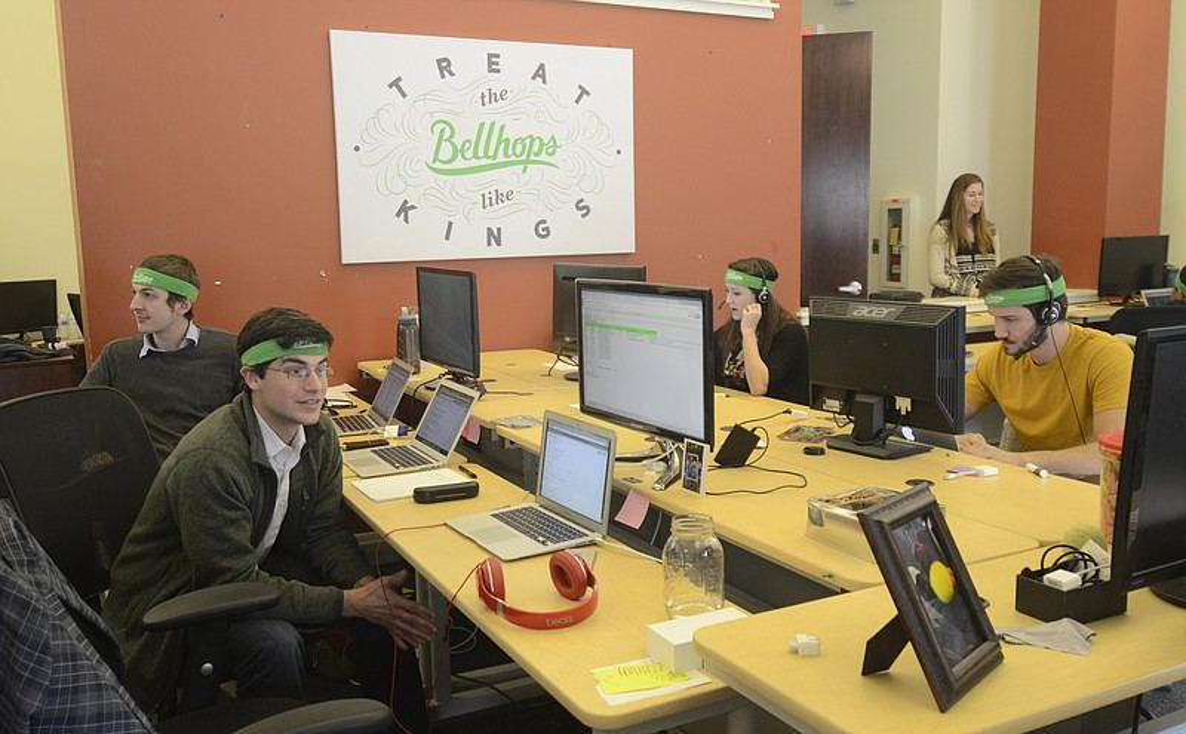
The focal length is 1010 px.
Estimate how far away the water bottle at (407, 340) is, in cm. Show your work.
Endpoints: (412, 308), (412, 371)
True size ≈ 27.4 cm
Apparent size = 371 − 308 = 63 px
Depth = focal length × true size / apparent size = 1010 × 27.4 / 63 = 439.3 cm
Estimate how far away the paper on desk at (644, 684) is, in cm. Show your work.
Endpoints: (597, 691), (699, 670)
True size ≈ 16.5 cm
Apparent size = √((699 − 597)² + (691 − 670)²) = 104 px
Depth = focal length × true size / apparent size = 1010 × 16.5 / 104 = 160.2 cm
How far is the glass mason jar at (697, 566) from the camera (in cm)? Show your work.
Endpoints: (691, 514), (695, 614)
True size ≈ 18.8 cm
Apparent size = √((695 − 691)² + (614 − 514)²) = 100 px
Depth = focal length × true size / apparent size = 1010 × 18.8 / 100 = 189.9 cm
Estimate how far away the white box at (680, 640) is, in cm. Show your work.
Endpoints: (646, 636), (747, 615)
True size ≈ 16.9 cm
Apparent size = √((747 − 646)² + (636 − 615)²) = 103 px
Depth = focal length × true size / apparent size = 1010 × 16.9 / 103 = 165.7 cm
